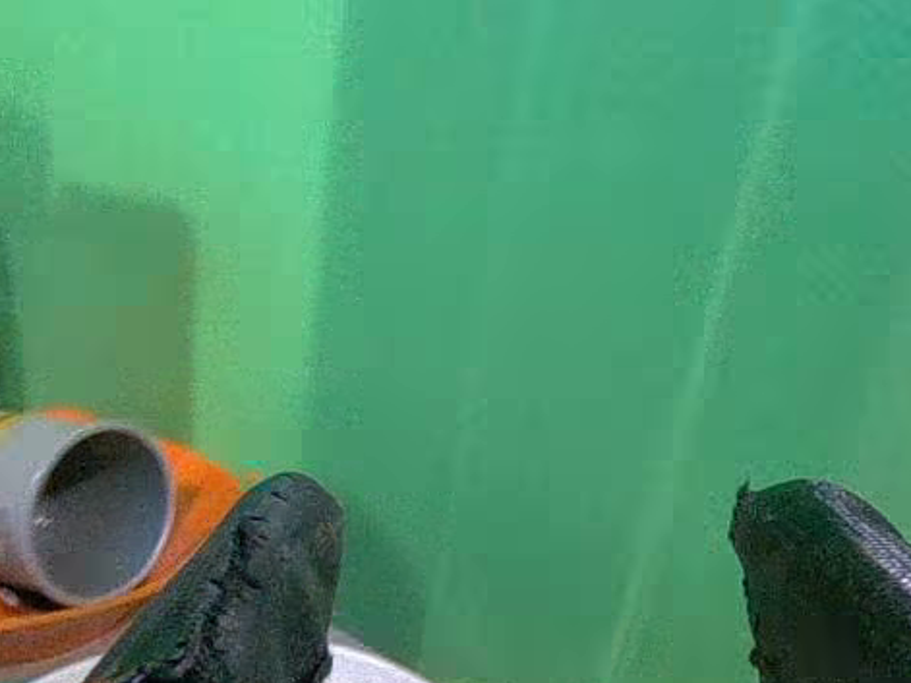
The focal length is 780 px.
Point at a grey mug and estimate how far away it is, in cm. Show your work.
Pixel: (53, 504)
Opposite edges: (1, 584), (49, 412)
Span in the image = sqrt((49 - 1)**2 + (584 - 412)**2) = 179 px
True span ~ 7.6 cm
Distance = focal length * true span / span in the image = 780 * 7.6 / 179 = 33.1 cm
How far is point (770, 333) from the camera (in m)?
0.23
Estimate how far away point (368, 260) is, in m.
0.31
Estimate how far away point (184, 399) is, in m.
0.39
